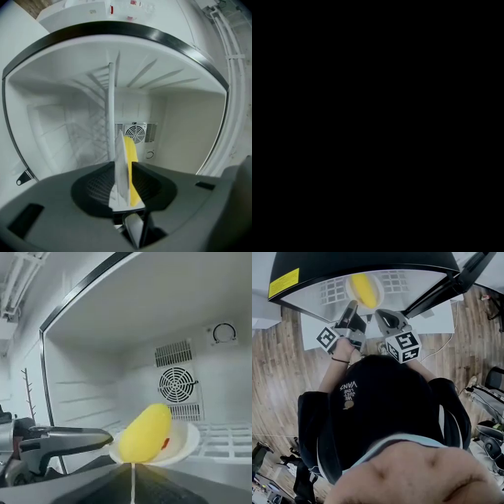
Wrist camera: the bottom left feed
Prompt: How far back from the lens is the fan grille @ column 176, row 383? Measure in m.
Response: 0.307

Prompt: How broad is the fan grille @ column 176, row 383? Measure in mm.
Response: 83

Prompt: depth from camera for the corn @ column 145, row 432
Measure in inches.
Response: 5.6

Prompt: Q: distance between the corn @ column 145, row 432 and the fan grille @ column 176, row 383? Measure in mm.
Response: 197

